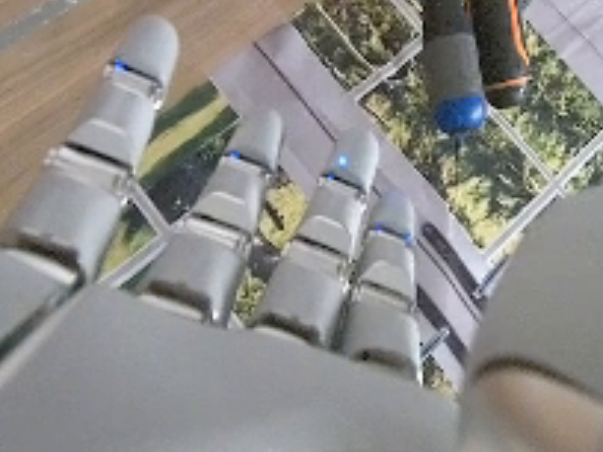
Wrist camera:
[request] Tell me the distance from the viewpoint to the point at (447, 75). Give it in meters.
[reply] Its depth is about 0.366m.
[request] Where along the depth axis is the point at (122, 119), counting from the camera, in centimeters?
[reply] Approximately 13.8cm.
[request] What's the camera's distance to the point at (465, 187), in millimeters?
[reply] It's about 641mm away.
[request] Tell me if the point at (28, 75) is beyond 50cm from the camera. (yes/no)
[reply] No
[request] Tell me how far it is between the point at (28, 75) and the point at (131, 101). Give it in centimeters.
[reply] approx 26.4cm
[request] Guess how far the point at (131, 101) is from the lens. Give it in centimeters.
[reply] The point at (131, 101) sits about 14.3cm away.
